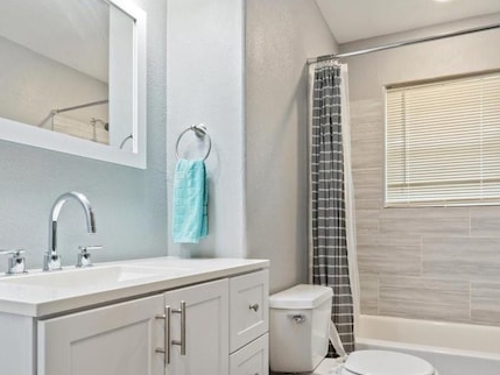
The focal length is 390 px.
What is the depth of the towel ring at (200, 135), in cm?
178.5
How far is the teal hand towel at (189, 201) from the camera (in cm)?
172.4
